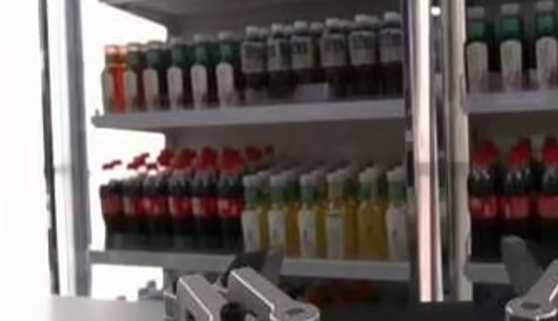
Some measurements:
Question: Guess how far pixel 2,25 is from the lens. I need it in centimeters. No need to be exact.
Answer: 261 centimeters

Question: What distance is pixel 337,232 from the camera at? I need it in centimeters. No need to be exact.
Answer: 126 centimeters

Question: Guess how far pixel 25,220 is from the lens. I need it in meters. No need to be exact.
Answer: 2.62 meters

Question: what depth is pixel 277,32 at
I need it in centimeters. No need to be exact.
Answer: 135 centimeters

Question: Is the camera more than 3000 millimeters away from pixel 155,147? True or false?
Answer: false

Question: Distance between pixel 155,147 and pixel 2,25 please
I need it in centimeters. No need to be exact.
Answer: 106 centimeters

